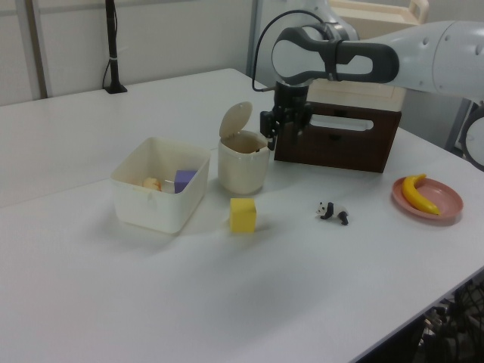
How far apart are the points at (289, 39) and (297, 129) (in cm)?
32.6
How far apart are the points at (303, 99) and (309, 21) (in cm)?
17.8
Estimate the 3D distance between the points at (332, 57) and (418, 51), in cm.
13.8
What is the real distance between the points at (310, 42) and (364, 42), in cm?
9.9
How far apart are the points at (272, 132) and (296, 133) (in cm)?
8.0
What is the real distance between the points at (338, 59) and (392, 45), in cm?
9.1
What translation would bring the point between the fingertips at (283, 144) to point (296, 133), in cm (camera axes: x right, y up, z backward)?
3.3, 2.7, 0.5
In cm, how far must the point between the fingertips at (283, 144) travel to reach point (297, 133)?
4.4
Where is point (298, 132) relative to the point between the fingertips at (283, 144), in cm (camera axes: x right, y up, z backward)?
3.5, 2.8, 1.1
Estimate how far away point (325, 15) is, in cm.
87.6
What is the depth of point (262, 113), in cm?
104.0
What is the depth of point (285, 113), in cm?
104.8
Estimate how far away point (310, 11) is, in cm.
88.6
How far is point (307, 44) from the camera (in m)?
0.80
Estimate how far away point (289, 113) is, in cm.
104.8
